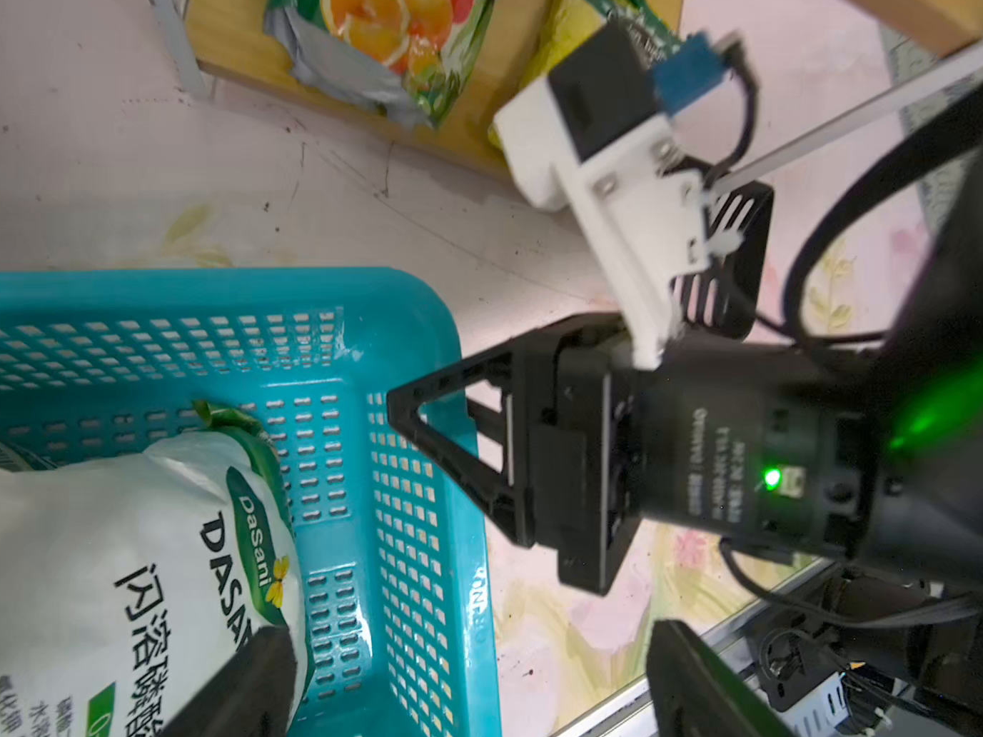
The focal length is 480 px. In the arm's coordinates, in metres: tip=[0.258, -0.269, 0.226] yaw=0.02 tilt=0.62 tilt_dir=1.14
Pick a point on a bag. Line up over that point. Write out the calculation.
Bag: at (380, 28)
Spot straight below the gripper: (371, 497)
Offset right in the picture ≈ -0.008 m
Offset up in the picture ≈ 0.211 m
Picture right, in the arm's axes = (cos(yaw), sin(yaw)) = (cos(0.02), sin(0.02)) = (1.000, 0.020)
Picture up, in the arm's axes = (-sin(yaw), cos(yaw)) = (-0.020, 1.000)
Move = offset right × picture right + offset up × picture up = -0.008 × (1.000, 0.020) + 0.211 × (-0.020, 1.000) = (-0.012, 0.211) m
New position = tip + move = (0.258, -0.269) + (-0.012, 0.211) = (0.246, -0.058) m
Length of the move = √((-0.012)² + 0.211²) = 0.211 m
Lined up before the move (within 0.02 m)? 0.211 ≥ 0.02, so no
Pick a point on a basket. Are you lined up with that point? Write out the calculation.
Basket: at (93, 288)
Spot straight below the gripper: (371, 497)
Offset right in the picture ≈ -0.108 m
Offset up in the picture ≈ 0.086 m
Picture right, in the arm's axes = (cos(yaw), sin(yaw)) = (cos(0.02), sin(0.02)) = (1.000, 0.020)
Picture up, in the arm's axes = (-sin(yaw), cos(yaw)) = (-0.020, 1.000)
Move = offset right × picture right + offset up × picture up = -0.108 × (1.000, 0.020) + 0.086 × (-0.020, 1.000) = (-0.110, 0.084) m
New position = tip + move = (0.258, -0.269) + (-0.110, 0.084) = (0.148, -0.185) m
Length of the move = √((-0.110)² + 0.084²) = 0.138 m
Lined up (within 0.02 m)? 0.138 ≥ 0.02, so no
